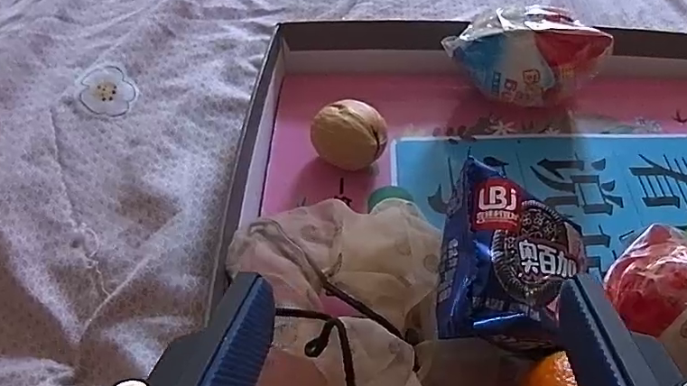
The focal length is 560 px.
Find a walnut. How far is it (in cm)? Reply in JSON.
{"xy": [348, 133], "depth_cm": 23.2}
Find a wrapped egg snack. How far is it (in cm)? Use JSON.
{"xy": [526, 54], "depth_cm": 25.2}
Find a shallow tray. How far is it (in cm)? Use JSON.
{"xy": [251, 151], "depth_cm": 22.4}
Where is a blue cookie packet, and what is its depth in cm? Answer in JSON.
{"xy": [508, 269], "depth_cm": 16.0}
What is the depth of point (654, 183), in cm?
25.1
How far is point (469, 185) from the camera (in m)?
0.179
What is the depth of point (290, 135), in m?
0.259
